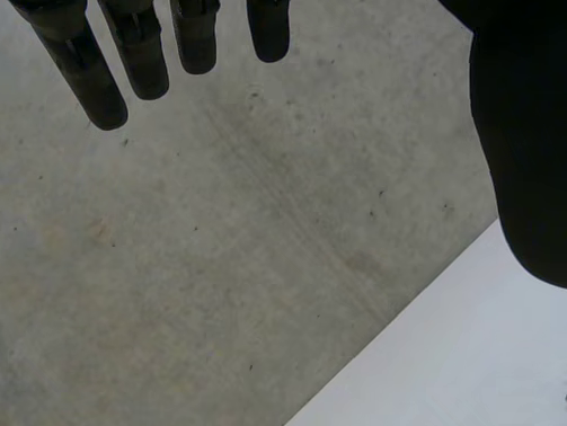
Of the spot at x=245, y=284 and the spot at x=469, y=106, the camera is closer to the spot at x=245, y=284.
Of the spot at x=351, y=91 and the spot at x=130, y=356, the camera is closer to the spot at x=130, y=356.
The depth at the spot at x=99, y=144 is 67.5 centimeters.
Measured from the camera, the spot at x=281, y=294 is 69.1 centimeters away.
The camera is separated from the spot at x=337, y=184 by 73.2 centimeters.
Going straight from the spot at x=337, y=184 to the spot at x=469, y=106 covers 28.9 centimeters.
Measured in 3D, the distance from the spot at x=130, y=356 to the spot at x=99, y=144 is 32.2 centimeters.
